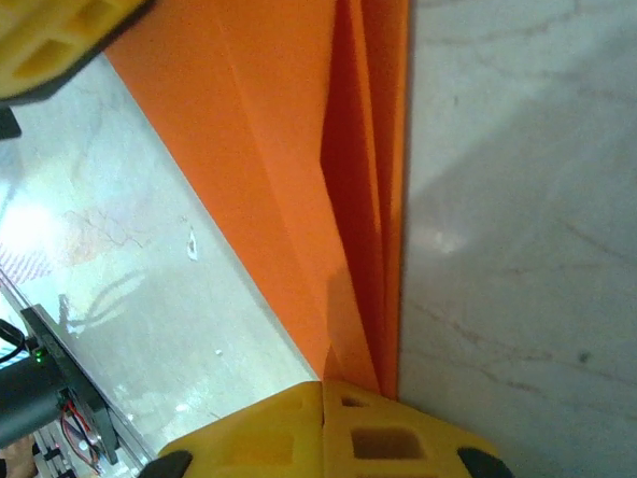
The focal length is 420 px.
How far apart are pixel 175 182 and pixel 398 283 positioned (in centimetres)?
7.0

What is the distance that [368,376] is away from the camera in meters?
0.08

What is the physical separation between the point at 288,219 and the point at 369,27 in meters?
0.04

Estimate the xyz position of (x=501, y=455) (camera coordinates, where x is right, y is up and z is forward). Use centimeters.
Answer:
(2.9, -3.5, 6.6)

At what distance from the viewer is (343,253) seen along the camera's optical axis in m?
0.07

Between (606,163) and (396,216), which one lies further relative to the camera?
(396,216)

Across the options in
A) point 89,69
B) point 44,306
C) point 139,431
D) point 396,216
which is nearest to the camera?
point 396,216

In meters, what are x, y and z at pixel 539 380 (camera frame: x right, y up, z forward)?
(0.030, -0.019, 0.057)

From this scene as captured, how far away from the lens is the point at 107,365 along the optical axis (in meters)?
0.26

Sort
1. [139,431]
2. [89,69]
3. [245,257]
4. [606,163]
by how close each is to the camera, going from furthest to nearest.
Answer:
1. [139,431]
2. [89,69]
3. [245,257]
4. [606,163]

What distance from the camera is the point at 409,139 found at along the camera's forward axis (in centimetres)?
5.9

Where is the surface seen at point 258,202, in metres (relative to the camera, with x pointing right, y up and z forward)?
(-0.012, 0.007, 0.088)

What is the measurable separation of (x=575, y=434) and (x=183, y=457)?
55mm

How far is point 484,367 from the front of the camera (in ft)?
0.21

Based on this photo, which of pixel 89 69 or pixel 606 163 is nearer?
pixel 606 163

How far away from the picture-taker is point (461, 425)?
7.0cm

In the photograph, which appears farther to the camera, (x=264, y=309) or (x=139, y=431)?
(x=139, y=431)

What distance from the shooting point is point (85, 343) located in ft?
0.93

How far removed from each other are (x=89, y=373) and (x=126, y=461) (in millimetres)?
81

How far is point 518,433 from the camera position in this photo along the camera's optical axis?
0.206 ft

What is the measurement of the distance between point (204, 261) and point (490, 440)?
0.08 metres

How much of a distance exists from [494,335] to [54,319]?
1.226 ft

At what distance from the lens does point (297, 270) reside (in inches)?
3.43
